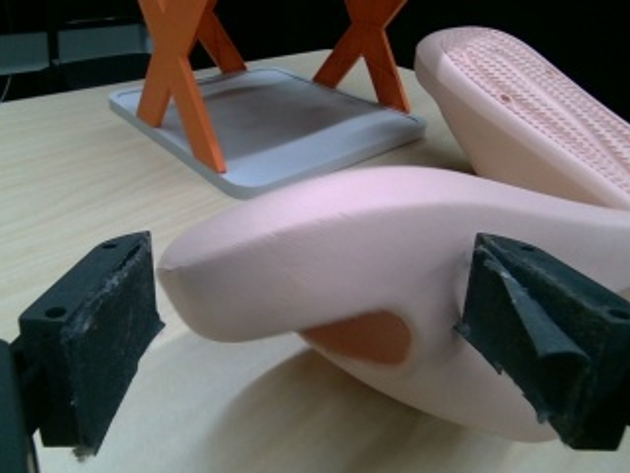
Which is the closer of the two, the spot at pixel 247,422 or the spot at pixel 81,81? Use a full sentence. From the camera's viewpoint, the closer of the spot at pixel 247,422 and the spot at pixel 81,81 is the spot at pixel 247,422.
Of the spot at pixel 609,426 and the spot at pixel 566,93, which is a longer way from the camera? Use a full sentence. Checking the spot at pixel 609,426 against the spot at pixel 566,93, the farther from the camera turns out to be the spot at pixel 566,93.
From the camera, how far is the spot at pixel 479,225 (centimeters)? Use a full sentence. Measured from the camera, the spot at pixel 479,225 is 11.5 centimetres away.
